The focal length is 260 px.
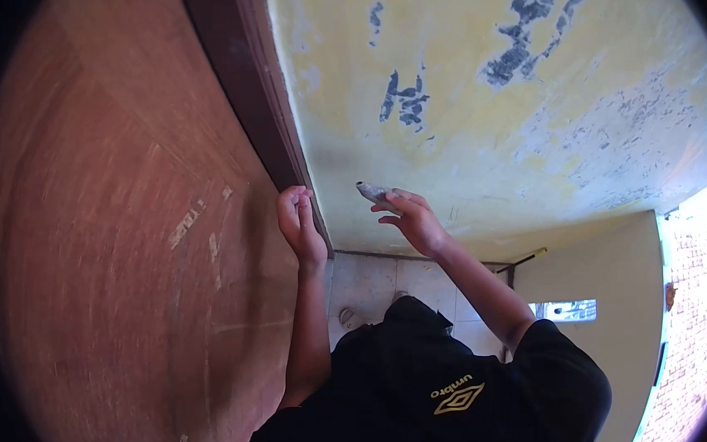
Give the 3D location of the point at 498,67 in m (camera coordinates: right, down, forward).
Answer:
(0.189, -0.204, 0.249)

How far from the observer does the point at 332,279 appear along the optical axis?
57.58 inches

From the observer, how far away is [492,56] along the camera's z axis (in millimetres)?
237

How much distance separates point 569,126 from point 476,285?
1.099 ft

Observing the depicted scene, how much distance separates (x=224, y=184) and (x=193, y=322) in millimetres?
195

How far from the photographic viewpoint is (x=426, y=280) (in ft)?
4.874

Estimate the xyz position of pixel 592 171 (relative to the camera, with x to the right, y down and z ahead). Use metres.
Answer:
(0.565, -0.119, 0.391)

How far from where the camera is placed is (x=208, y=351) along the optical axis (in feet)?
0.957

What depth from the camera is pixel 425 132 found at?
0.415m

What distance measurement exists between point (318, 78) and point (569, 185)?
0.624 metres

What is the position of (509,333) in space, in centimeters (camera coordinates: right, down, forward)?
(27.1, 19.8, 35.1)

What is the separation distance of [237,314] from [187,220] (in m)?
0.224

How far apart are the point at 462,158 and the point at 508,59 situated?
257 mm

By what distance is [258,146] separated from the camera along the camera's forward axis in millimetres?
419

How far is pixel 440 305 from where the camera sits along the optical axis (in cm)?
141.5

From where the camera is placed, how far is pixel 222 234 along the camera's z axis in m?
0.338

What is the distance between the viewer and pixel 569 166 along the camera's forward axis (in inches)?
15.98
